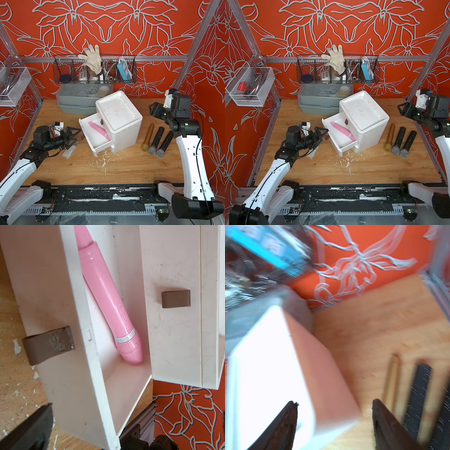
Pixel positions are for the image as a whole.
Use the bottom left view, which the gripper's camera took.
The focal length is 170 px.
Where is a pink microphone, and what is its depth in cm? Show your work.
Position in the image: (108, 296)
Opposite edges: (92, 294), (114, 283)
Size in pixels = √((114 - 92)² + (294 - 283)²) = 25 px
Physical size ≈ 3.4 cm
Depth = focal length · physical size / size in pixels = 170 · 3.4 / 25 = 23.1 cm
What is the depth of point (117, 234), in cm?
27.8
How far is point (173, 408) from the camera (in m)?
0.795
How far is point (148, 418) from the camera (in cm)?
73.6
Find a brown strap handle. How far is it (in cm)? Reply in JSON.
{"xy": [50, 344], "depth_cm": 13.6}
